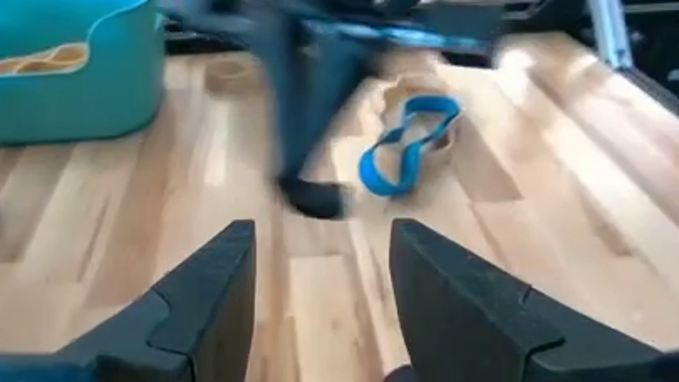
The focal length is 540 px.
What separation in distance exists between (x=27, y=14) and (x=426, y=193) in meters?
0.451

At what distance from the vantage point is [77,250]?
1.163 feet

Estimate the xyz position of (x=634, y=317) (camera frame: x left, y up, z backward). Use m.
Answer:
(-0.164, -0.070, -0.329)

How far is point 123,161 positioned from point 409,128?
0.807 ft

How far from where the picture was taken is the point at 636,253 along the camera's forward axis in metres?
0.370

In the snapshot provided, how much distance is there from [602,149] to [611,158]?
1.2 centimetres

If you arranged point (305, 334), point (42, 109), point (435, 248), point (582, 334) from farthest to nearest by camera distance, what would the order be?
point (42, 109) → point (305, 334) → point (435, 248) → point (582, 334)

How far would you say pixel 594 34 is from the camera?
2.085 feet

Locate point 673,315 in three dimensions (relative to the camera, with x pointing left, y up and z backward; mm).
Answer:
(-186, -69, -331)

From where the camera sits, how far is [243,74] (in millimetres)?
551

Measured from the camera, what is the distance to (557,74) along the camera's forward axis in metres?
0.579

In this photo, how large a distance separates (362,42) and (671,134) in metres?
0.353

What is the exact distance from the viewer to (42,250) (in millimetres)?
353

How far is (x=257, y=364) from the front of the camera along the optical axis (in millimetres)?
294

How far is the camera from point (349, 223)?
15.18 inches

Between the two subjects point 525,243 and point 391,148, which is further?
point 391,148

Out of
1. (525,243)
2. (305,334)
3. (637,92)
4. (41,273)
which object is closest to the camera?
(305,334)

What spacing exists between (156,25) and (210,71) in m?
0.116

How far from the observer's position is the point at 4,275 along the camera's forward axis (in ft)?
1.095

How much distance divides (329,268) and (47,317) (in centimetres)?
17.2

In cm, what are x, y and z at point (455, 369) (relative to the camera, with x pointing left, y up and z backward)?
(-1.6, -2.5, -8.2)

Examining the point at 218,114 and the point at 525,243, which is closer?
the point at 525,243

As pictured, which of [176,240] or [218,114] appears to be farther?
[218,114]
